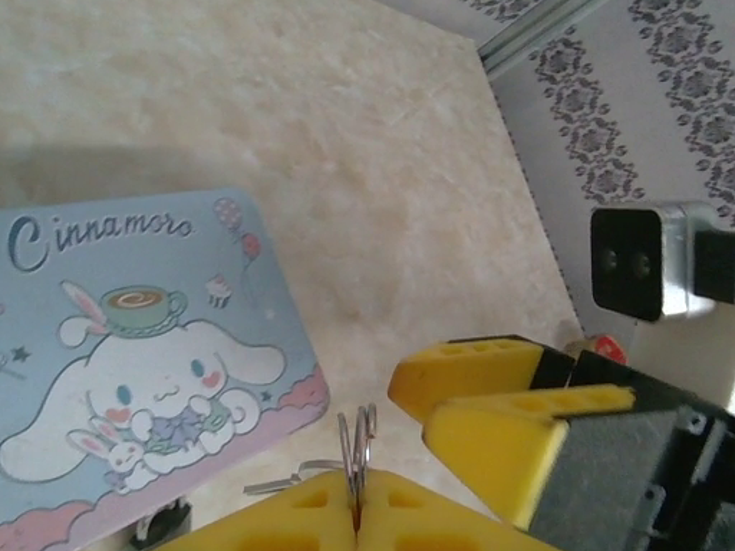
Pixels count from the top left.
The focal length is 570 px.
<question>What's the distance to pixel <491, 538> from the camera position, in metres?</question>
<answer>It's about 0.069 metres away.</answer>
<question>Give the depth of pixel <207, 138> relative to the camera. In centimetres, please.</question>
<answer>About 39.5 centimetres from the camera.</answer>
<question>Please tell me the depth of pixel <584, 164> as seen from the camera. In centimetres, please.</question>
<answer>The depth is 76.7 centimetres.</answer>
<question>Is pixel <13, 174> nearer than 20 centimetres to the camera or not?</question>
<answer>no</answer>
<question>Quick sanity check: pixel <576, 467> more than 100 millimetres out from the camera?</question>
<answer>yes</answer>
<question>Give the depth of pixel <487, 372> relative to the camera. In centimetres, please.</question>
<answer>I'd estimate 21.9 centimetres.</answer>
